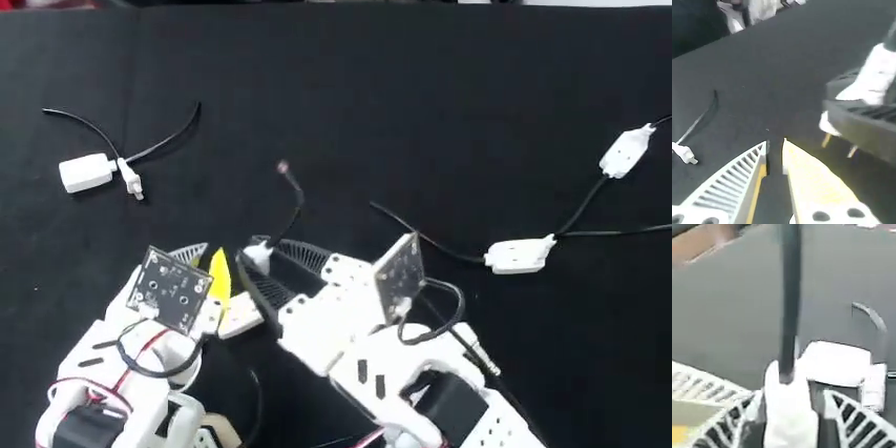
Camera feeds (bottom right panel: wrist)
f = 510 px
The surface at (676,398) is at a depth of 16.6 cm.
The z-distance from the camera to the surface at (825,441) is 12.0 cm.
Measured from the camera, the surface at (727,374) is 44.8 cm away.
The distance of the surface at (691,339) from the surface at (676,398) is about 35.0 cm.
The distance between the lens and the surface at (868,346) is 42.1 cm.
